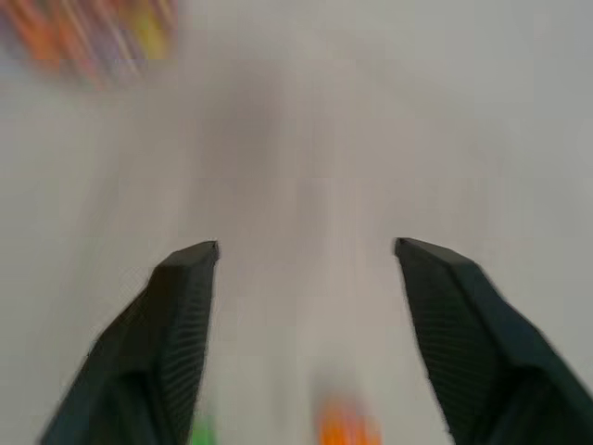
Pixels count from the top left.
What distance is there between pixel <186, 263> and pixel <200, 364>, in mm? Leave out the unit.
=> 22
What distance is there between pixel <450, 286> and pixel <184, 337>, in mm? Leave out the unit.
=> 52
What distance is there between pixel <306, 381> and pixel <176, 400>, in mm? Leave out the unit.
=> 106
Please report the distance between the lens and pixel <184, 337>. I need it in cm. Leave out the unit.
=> 6.9
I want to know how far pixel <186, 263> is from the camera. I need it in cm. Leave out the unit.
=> 7.7
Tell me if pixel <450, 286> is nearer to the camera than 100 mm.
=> yes
